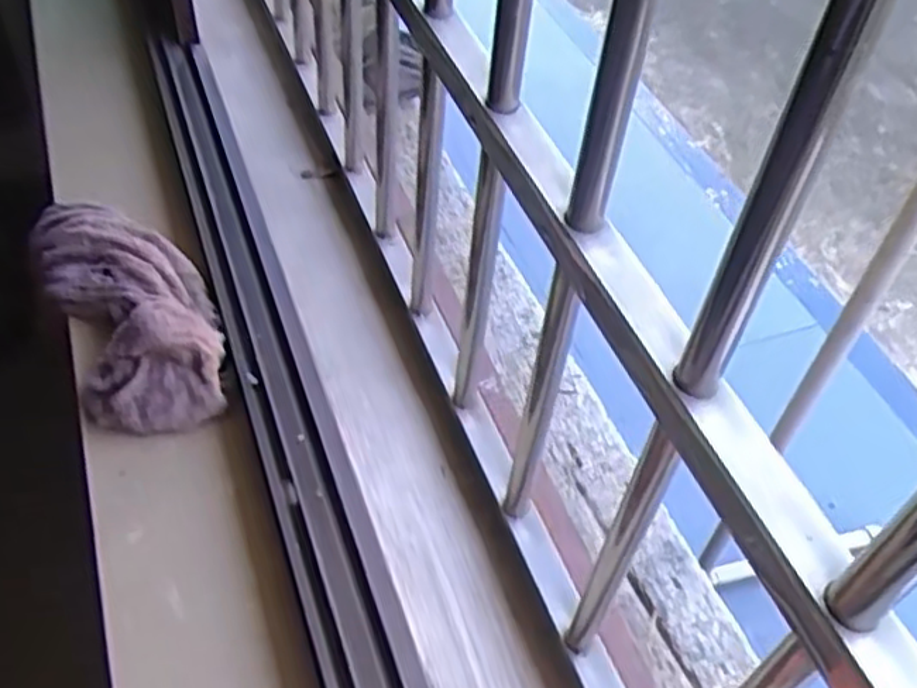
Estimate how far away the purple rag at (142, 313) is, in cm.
73.1
